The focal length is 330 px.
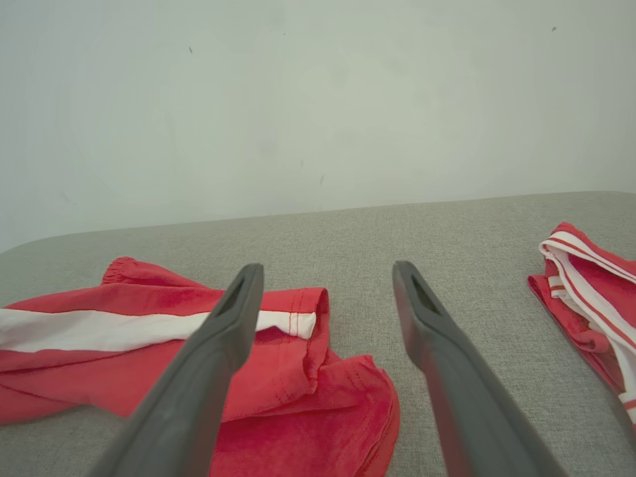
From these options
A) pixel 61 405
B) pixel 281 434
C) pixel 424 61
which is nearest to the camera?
pixel 281 434

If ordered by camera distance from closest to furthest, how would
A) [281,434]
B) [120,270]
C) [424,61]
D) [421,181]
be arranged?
[281,434], [120,270], [424,61], [421,181]

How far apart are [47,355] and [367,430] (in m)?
0.231

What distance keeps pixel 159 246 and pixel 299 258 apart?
8.31 inches

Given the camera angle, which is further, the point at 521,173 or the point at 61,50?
the point at 61,50

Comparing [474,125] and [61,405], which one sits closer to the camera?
[61,405]

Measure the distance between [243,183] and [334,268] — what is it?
414 mm

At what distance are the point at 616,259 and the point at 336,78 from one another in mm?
476

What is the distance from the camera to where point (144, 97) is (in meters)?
0.630

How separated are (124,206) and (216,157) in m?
0.264

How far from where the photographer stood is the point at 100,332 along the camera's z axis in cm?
23.7

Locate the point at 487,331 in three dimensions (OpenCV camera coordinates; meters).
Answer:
(0.123, 0.067, 0.221)

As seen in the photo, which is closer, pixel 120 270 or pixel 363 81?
pixel 120 270

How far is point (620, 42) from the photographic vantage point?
0.453 m

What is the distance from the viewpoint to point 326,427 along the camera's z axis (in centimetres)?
17.8

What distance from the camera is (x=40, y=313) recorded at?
0.247 metres

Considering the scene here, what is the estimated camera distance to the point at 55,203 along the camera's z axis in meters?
0.778

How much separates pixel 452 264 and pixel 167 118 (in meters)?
0.589

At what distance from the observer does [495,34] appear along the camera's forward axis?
1.591 ft

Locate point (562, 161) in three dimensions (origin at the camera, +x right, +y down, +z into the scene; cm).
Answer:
(42.6, -13.6, 53.9)

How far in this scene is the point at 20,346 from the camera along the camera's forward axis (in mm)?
240

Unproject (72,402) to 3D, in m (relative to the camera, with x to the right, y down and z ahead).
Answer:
(-0.162, 0.108, 0.210)

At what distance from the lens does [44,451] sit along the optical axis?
8.07 inches
